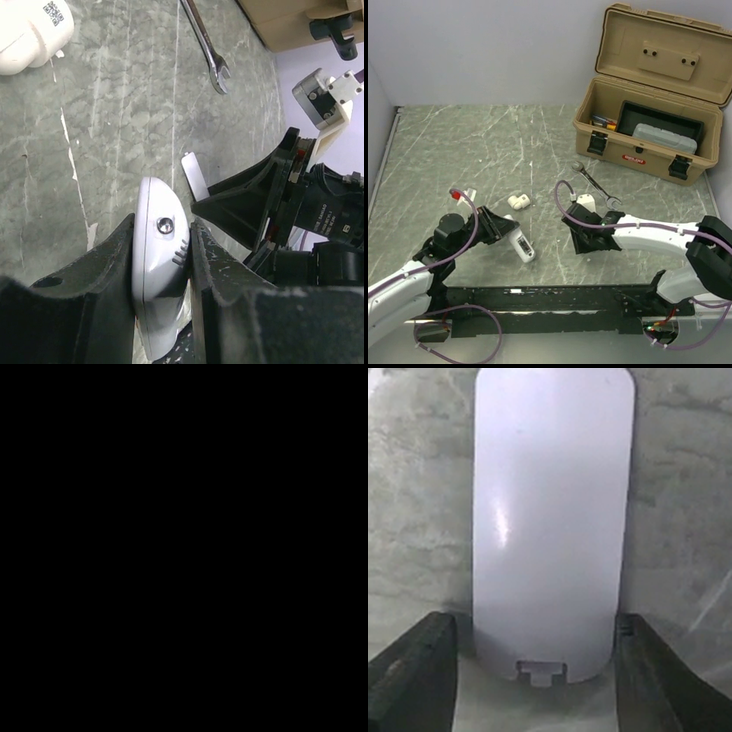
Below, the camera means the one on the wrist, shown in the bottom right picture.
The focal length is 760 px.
Going straight from the flat white battery cover at (x=552, y=508) to the surface at (x=461, y=391) covers 3 cm.
The depth of the flat white battery cover at (x=552, y=508) is 14 cm.
The estimated distance from the surface at (x=711, y=724) to the surface at (x=510, y=668) is 7 cm.
From the lens, the surface at (x=617, y=573) is about 15 cm away.
The surface at (x=664, y=551) has a depth from the camera of 15 cm.
In this photo, of the surface at (x=711, y=724) and the surface at (x=421, y=458), the more distant one is the surface at (x=421, y=458).
The distance between the lens and the surface at (x=510, y=668) is 16 cm.
